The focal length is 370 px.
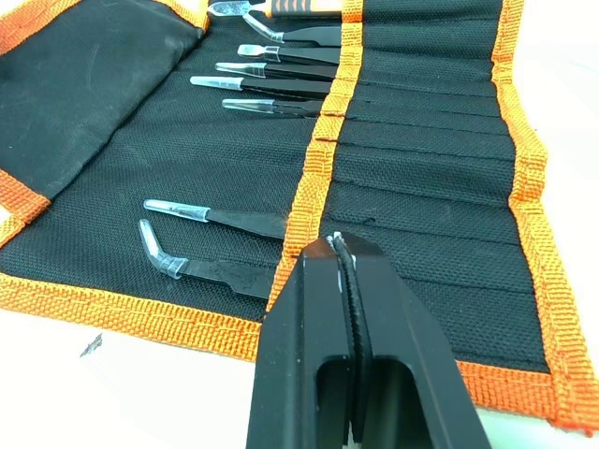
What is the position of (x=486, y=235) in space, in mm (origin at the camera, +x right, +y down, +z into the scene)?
(56, 4, 108)

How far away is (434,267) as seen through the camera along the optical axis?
0.330 feet

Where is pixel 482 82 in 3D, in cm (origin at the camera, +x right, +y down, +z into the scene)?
(8.0, -6.1, 15.8)

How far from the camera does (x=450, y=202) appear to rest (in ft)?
0.387

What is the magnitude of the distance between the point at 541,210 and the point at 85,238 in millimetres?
142

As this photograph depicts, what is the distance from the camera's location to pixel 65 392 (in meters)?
0.089

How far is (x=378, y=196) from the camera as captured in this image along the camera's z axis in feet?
0.387

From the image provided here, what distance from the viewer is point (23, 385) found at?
0.299 ft

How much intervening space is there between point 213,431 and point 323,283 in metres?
0.046

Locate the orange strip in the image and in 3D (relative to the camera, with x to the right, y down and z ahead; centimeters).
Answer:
(318,159), at (0.6, -2.1, 12.0)

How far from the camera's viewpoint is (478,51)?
162 mm

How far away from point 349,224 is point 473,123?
6.8 centimetres

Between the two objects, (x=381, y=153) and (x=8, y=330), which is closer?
(x=8, y=330)

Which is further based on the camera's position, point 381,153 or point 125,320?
point 381,153

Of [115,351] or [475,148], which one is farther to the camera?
[475,148]

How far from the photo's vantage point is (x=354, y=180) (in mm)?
118

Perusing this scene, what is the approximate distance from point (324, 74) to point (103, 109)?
3.80 inches

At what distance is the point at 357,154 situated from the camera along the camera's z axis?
12.3 centimetres
